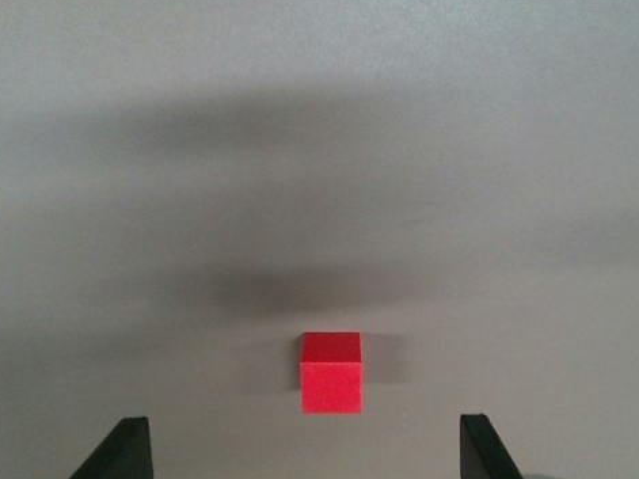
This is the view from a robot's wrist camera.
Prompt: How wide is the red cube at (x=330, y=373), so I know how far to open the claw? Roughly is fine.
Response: 3 centimetres

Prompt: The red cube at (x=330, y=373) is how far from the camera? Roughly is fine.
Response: 30 centimetres

